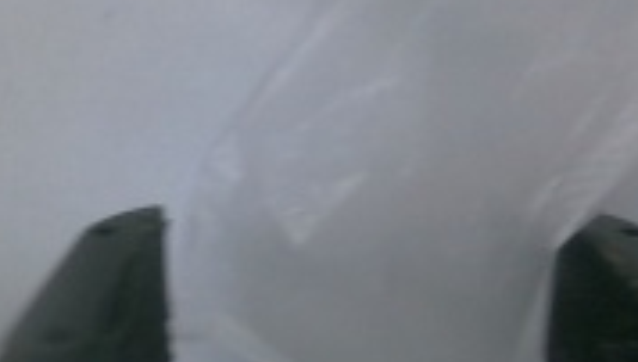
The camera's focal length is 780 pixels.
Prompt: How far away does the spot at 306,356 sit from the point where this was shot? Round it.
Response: 13 cm

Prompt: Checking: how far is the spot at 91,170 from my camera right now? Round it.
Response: 17 cm

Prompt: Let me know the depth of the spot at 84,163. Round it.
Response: 17 cm

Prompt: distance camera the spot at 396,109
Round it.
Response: 17 cm

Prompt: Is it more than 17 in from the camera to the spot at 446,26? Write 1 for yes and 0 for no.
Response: 0

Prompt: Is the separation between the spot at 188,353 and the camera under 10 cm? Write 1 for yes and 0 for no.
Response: 0

